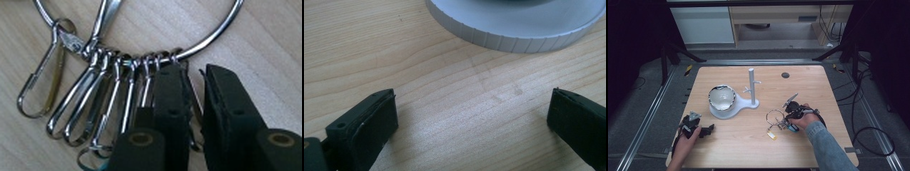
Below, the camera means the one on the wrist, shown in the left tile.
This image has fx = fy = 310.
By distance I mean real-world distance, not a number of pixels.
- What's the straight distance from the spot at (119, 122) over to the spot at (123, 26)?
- about 3.7 centimeters
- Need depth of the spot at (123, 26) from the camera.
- about 12.1 centimeters
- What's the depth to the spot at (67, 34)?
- about 12.0 centimeters
